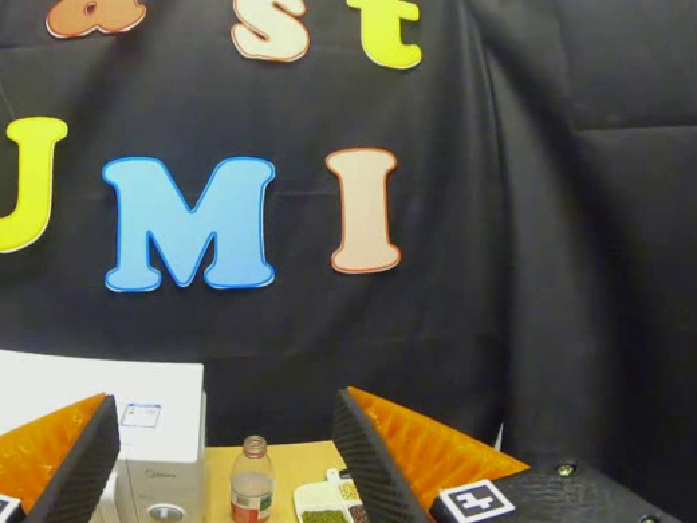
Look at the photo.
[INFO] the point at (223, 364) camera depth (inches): 33.9
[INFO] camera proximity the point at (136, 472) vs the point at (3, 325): point at (136, 472)
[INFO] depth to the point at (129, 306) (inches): 30.5
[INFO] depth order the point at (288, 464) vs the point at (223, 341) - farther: point at (223, 341)
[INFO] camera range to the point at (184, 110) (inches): 30.5
